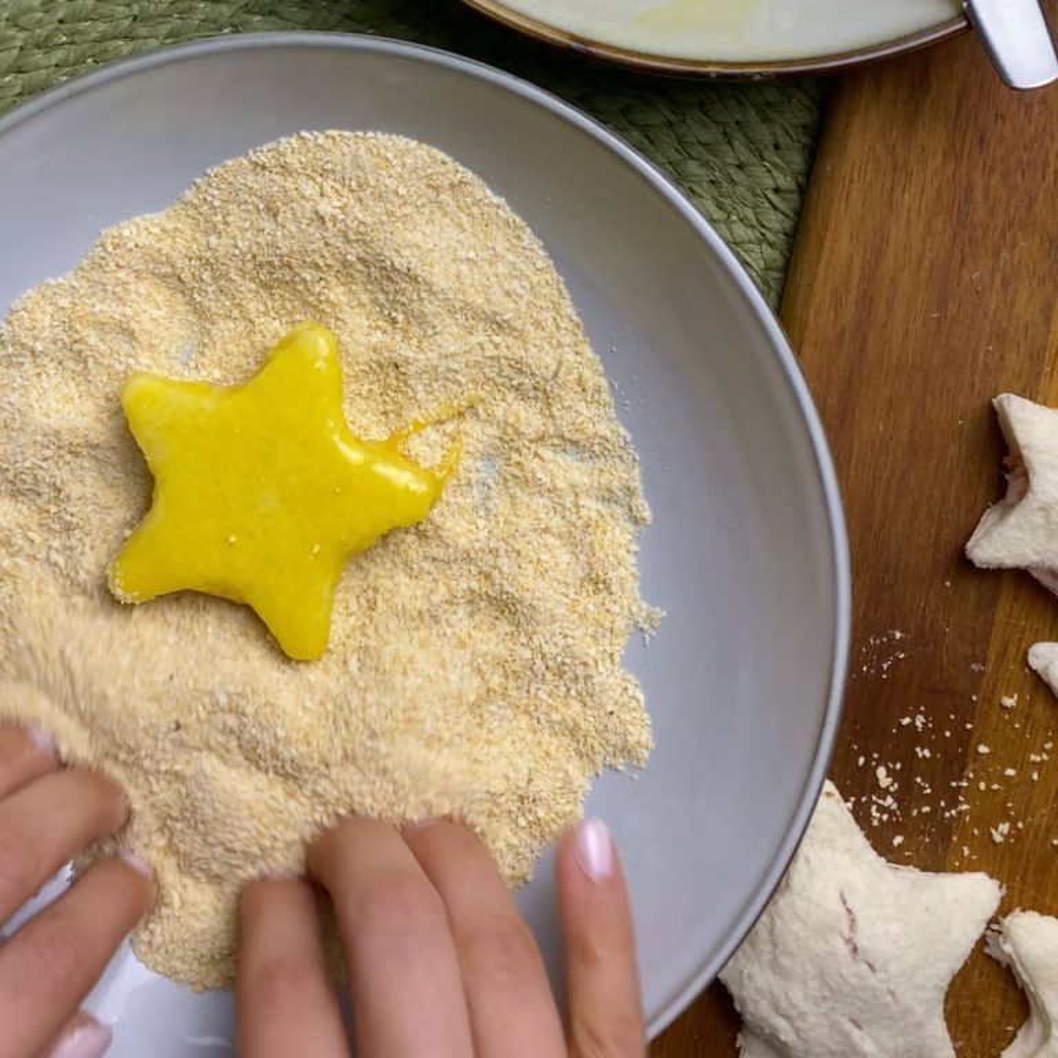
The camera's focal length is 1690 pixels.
The 3D distance between the spot at pixel (360, 113) and the yellow star-shaped dough located at (265, 489) comes to 8.4 cm.
Along the camera's viewing axis, the yellow star-shaped dough is 34.2 cm out.
The camera is separated from the spot at pixel (812, 124) by 38.1 cm.
The depth of the spot at pixel (141, 893) is 34.7 cm.
The spot at pixel (201, 849) has a depth from the camera of 34.7 cm.
The spot at pixel (360, 113) is at a depth of 35.8 cm.
